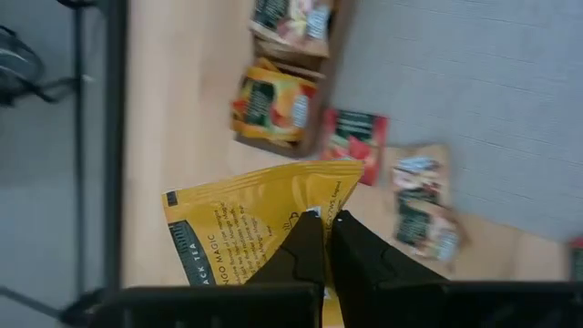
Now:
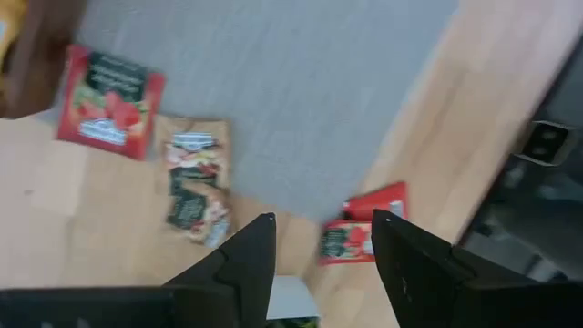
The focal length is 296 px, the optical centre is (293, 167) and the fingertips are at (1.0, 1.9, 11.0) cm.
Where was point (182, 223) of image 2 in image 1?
[409, 240]
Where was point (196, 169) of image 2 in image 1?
[419, 189]
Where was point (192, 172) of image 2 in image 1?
[416, 192]
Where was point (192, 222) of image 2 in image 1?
[418, 239]
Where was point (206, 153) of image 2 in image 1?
[428, 174]
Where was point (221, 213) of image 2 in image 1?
[447, 229]
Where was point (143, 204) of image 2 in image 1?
[375, 223]
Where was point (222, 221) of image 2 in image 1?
[450, 237]
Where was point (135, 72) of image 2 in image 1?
[367, 118]
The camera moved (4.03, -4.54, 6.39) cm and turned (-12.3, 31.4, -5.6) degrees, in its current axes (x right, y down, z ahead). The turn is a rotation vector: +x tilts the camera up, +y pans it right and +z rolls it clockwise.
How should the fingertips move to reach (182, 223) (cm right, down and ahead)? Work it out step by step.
Same point in image 1: (409, 240)
Lens distortion: small
Without the rotation = (409, 240) rotated by (12.3, -31.4, 5.6) degrees = (236, 174)
Shift in x = 236 - 182 = 54 px
Pixels from centre = 236 - 293 = -57 px
Depth = (focal length · move right - pixels from centre · move ahead) / shift = (296 · 4.03 - (-57) · 6.39) / 54 = (1192.88 - (-364.23)) / 54 = 1557.11 / 54 = 28.8 cm
Right of the camera ≈ -10.9 cm
Down from the camera ≈ 5.5 cm
Offset = (right, down, depth) - fingertips = (-10.9, 5.5, 28.8) - (1.0, 1.9, 11.0) = (-11.9, 3.6, 17.8) cm
If I closed now, would that point be between the fingertips? no
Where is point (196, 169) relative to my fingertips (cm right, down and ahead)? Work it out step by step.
Same point in image 1: (419, 189)
Lens distortion: small
Without the rotation = (419, 189) rotated by (12.3, -31.4, 5.6) degrees = (250, 128)
Shift in x = 250 - 196 = 54 px
Pixels from centre = 250 - 293 = -43 px
Depth = (focal length · move right - pixels from centre · move ahead) / shift = (296 · 4.03 - (-43) · 6.39) / 54 = (1192.88 - (-274.77)) / 54 = 1467.65 / 54 = 27.2 cm
Right of the camera = (x - centre x) · depth / focal length = (196 - 293) · 27.2 / 296 = -8.9 cm
Down from the camera = (y - centre y) · depth / focal length = (169 - 167) · 27.2 / 296 = 0.2 cm
Offset = (right, down, depth) - fingertips = (-8.9, 0.2, 27.2) - (1.0, 1.9, 11.0) = (-9.9, -1.7, 16.2) cm
If I closed now, would that point be between the fingertips? no
